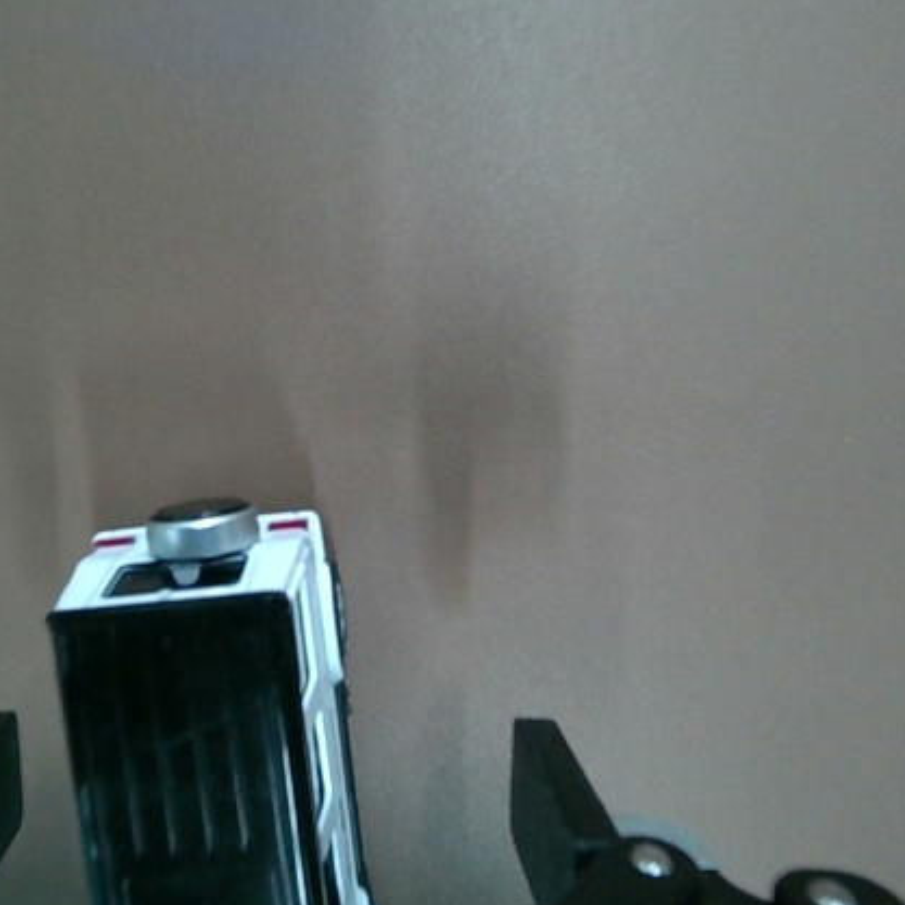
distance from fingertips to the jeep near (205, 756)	3.0 cm
